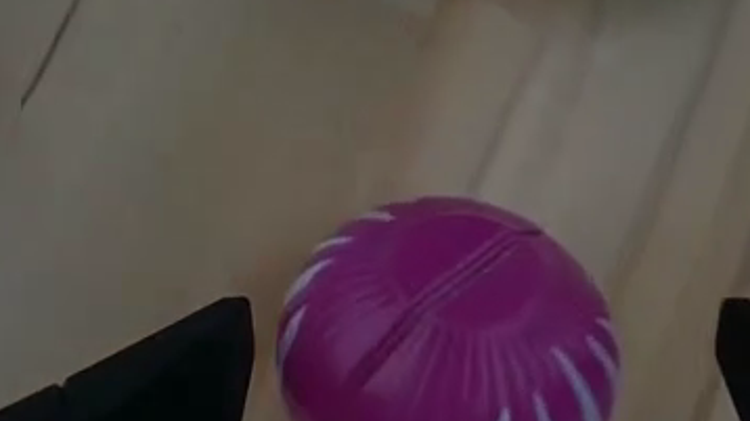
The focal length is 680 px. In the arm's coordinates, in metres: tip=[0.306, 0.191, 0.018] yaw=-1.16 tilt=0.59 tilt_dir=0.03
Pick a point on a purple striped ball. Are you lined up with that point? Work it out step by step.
Purple striped ball: pixel (449, 357)
Where the gripper would land: (491, 339)
Gap right in the image ~ -0.010 m
Gap up in the image ~ -0.002 m
Image right, in the arm's axes = (cos(yaw), sin(yaw)) = (cos(-1.16), sin(-1.16)) = (0.399, -0.917)
Image up, in the arm's axes = (-sin(yaw), cos(yaw)) = (0.917, 0.399)
Move = gap right * image right + gap up * image up = -0.010 * (0.399, -0.917) + (-0.002) * (0.917, 0.399) = (-0.006, 0.008) m
Goal = tip + move = (0.306, 0.191) + (-0.006, 0.008) = (0.300, 0.199) m
Distance to move = sqrt((-0.006)**2 + 0.008**2) = 0.010 m
Lined up (within 0.02 m)? 0.010 < 0.02, so yes
